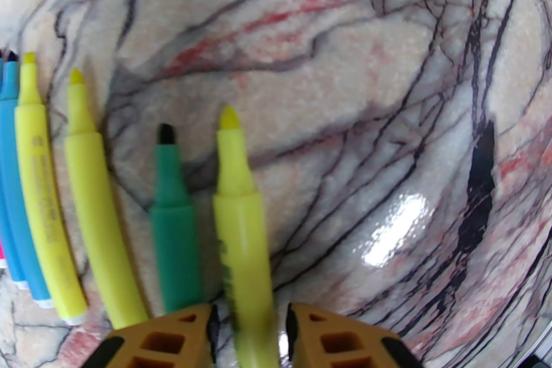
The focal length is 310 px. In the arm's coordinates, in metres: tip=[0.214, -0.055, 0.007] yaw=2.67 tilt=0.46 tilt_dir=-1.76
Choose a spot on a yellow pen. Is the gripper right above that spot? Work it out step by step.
Yellow pen: at (239, 213)
Going straight down, the gripper lands at: (261, 293)
Error right in the image ~ -0.005 m
Error up in the image ~ 0.028 m
Image right, in the arm's axes = (cos(yaw), sin(yaw)) = (cos(2.67), sin(2.67)) = (-0.891, 0.454)
Image up, in the arm's axes = (-sin(yaw), cos(yaw)) = (-0.454, -0.891)
Move = error right * image right + error up * image up = -0.005 * (-0.891, 0.454) + 0.028 * (-0.454, -0.891) = (-0.008, -0.027) m
Target = tip + move = (0.214, -0.055) + (-0.008, -0.027) = (0.206, -0.082) m
Distance to move = sqrt((-0.008)**2 + (-0.027)**2) = 0.028 m
Lined up (within 0.02 m)? 0.028 >= 0.02, so no
